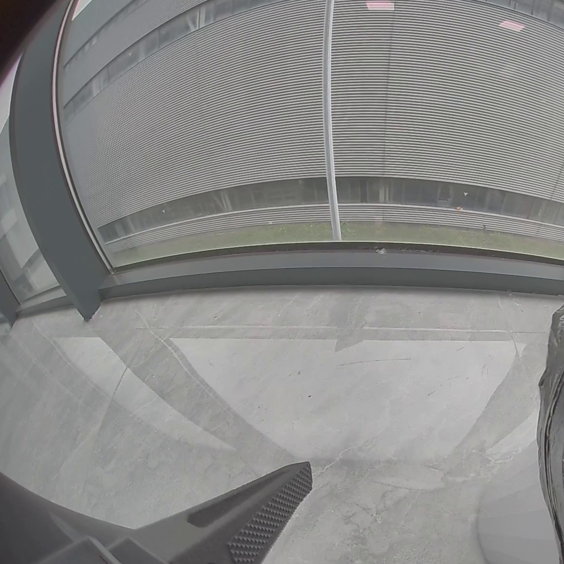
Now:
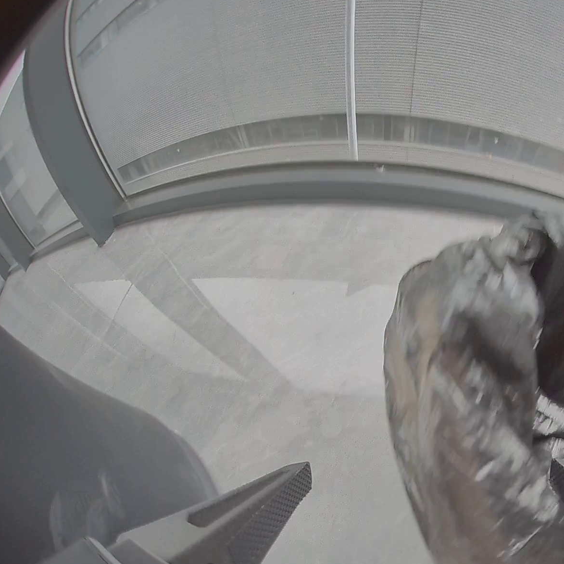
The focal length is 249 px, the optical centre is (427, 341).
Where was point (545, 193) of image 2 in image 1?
[543, 263]
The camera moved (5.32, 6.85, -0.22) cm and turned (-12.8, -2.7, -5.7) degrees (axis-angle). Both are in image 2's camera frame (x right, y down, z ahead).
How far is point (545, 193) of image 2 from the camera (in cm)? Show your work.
In image 1: (543, 263)
Lens distortion: too large to triangulate
Depth ~ 48.4 cm
